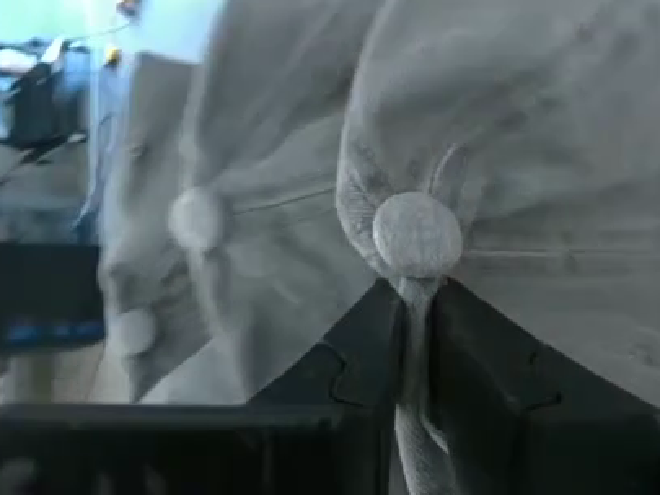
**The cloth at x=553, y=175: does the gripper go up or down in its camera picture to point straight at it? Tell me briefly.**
In the picture, up.

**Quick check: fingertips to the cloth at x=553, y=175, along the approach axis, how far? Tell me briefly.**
10 mm ahead.

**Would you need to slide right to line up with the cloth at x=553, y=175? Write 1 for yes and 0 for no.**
1

